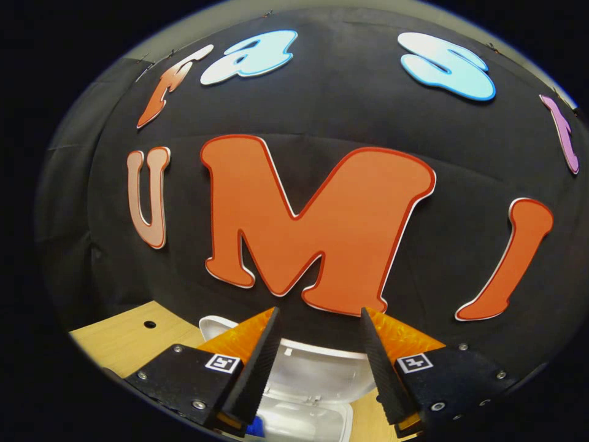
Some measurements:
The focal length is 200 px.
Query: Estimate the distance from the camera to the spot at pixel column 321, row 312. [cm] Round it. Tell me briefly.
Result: Around 30 cm.
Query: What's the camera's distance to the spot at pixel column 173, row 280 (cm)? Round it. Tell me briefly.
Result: Close to 45 cm.
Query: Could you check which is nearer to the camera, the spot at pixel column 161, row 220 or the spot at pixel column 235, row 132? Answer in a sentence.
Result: I'd say the spot at pixel column 235, row 132.
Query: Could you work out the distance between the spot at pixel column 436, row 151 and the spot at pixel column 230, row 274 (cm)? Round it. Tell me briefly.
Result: Close to 40 cm.
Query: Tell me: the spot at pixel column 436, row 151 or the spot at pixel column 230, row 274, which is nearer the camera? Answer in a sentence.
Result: That would be the spot at pixel column 436, row 151.
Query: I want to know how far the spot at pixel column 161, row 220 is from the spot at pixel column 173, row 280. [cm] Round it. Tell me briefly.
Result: Best guess: 20 cm.
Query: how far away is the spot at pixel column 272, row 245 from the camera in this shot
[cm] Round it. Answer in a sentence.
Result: The depth is 29 cm.
